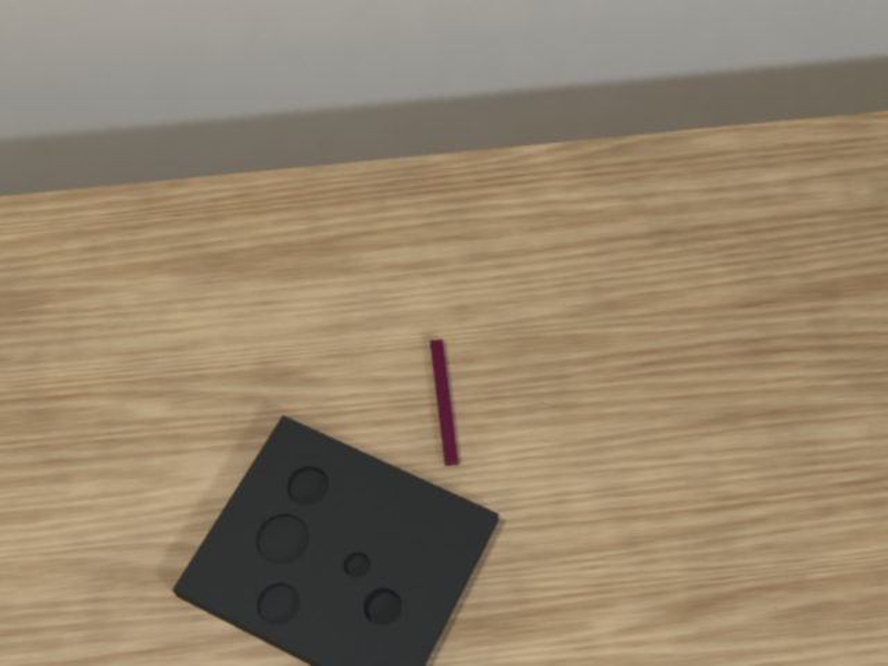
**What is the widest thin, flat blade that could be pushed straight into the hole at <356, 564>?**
0.020 m

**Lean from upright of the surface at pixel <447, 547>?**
90 degrees

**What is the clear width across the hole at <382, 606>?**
0.028 m

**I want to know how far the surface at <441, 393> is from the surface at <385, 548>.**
0.141 m

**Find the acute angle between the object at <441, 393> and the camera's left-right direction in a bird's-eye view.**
84 degrees

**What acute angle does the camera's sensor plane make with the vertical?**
59 degrees

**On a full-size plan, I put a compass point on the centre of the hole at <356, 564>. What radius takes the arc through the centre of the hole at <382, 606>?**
0.037 m

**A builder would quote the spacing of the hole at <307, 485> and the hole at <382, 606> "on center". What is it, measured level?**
0.112 m

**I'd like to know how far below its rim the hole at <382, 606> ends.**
0.011 m

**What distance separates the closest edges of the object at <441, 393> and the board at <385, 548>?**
0.023 m

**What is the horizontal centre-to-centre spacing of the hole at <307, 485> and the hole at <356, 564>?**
0.075 m

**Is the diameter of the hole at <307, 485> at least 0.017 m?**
Yes

